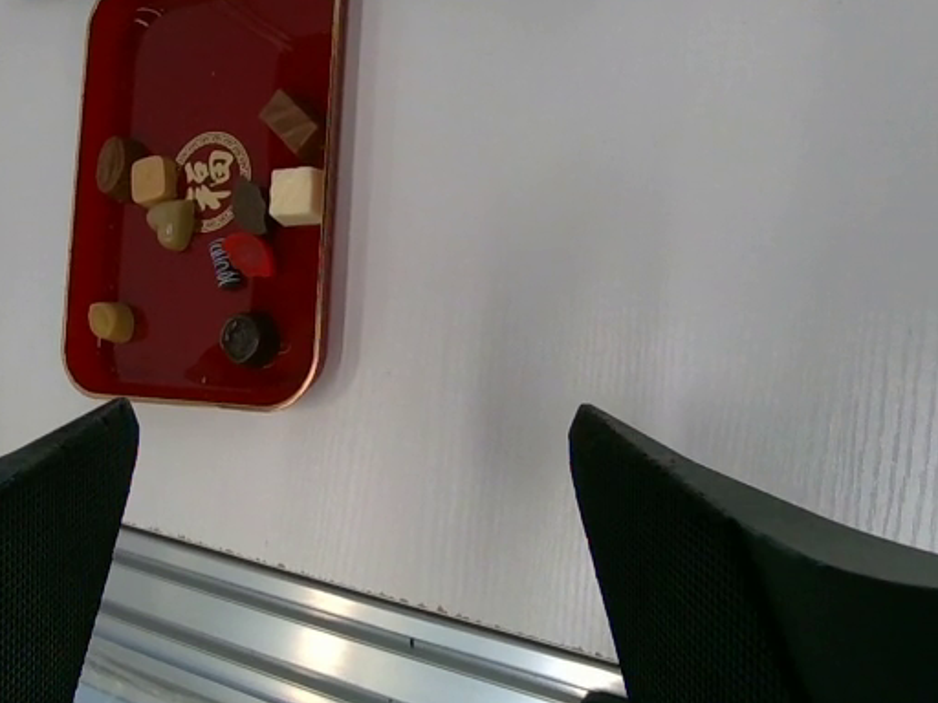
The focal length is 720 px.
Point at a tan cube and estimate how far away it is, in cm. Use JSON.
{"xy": [154, 173], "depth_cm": 39.1}
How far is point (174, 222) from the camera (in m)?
0.38
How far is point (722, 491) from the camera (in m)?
0.10
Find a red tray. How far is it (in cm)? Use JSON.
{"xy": [196, 41], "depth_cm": 39.9}
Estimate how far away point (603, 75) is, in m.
0.30
